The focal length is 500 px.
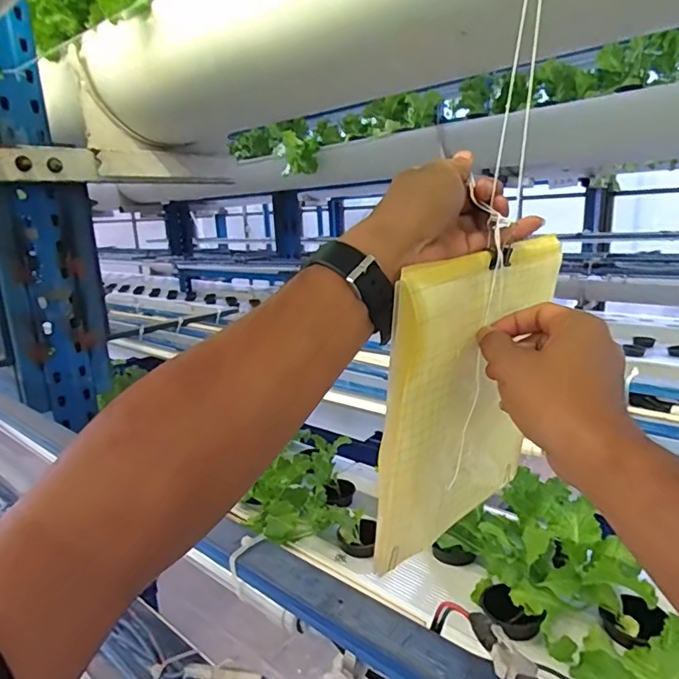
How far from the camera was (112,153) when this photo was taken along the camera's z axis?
0.936 meters

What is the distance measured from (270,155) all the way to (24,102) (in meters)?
1.701

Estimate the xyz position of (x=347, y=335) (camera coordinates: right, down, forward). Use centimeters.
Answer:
(0.5, -0.3, 29.9)

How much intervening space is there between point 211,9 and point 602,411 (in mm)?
943

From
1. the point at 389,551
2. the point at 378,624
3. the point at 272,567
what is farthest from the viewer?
the point at 389,551

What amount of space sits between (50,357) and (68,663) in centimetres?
85.9

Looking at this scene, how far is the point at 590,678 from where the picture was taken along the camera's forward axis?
1.837 feet

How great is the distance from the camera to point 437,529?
1.400 feet

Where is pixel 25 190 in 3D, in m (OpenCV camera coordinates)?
(-0.549, -0.260, 0.878)

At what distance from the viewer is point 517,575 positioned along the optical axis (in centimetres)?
65.4

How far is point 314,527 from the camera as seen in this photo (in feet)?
2.703

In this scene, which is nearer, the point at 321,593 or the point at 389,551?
the point at 321,593

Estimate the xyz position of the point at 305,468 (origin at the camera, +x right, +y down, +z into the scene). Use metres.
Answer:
(-0.058, 0.217, 0.845)

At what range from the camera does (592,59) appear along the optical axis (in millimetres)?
1706

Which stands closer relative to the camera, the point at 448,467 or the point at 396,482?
the point at 396,482

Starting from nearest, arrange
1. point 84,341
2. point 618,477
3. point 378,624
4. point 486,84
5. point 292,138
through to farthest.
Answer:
point 618,477 < point 378,624 < point 84,341 < point 486,84 < point 292,138

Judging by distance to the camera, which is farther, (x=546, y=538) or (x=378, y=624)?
(x=546, y=538)

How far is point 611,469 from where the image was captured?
0.808 feet

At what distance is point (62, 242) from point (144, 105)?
29.5cm

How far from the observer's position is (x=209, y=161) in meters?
1.100

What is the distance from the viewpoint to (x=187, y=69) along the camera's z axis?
89.7 centimetres

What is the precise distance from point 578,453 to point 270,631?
2000 mm

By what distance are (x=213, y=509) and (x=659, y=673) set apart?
0.574 meters
